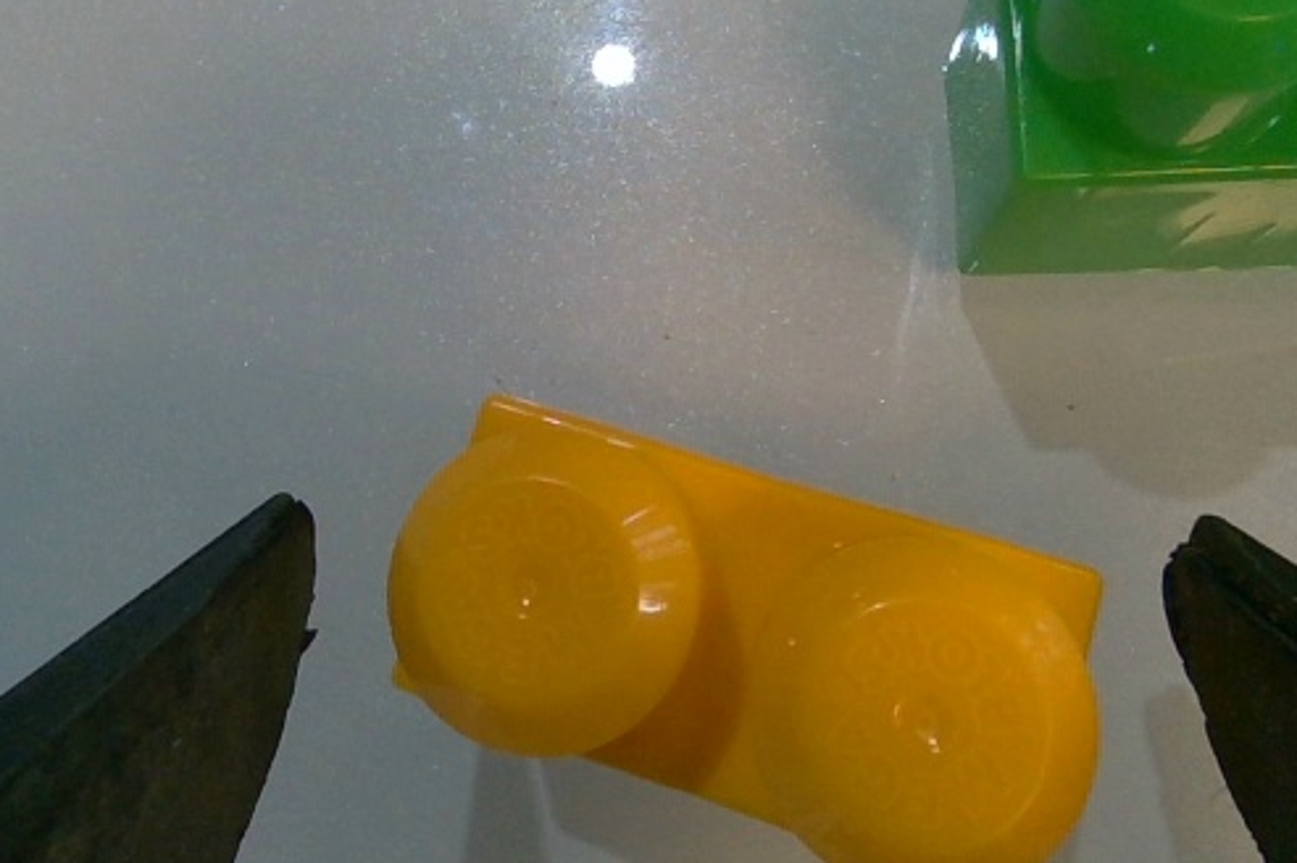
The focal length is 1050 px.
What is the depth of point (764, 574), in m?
0.094
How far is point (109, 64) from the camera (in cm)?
17.5
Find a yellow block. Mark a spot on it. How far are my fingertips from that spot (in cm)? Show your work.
Where the fingertips would meet: pixel (733, 541), depth: about 10.2 cm
Yellow block: pixel (711, 635), depth: about 9.4 cm
Forward = object depth - fingertip depth = 9.4 - 10.2 = -0.8 cm
Right of the fingertips: about -0.3 cm
Down from the fingertips: about 0.7 cm
Total distance = sqrt(forward^2 + right^2 + down^2) = sqrt((-0.8)^2 + (-0.3)^2 + 0.7^2) = 1.1 cm
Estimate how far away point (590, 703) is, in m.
0.083
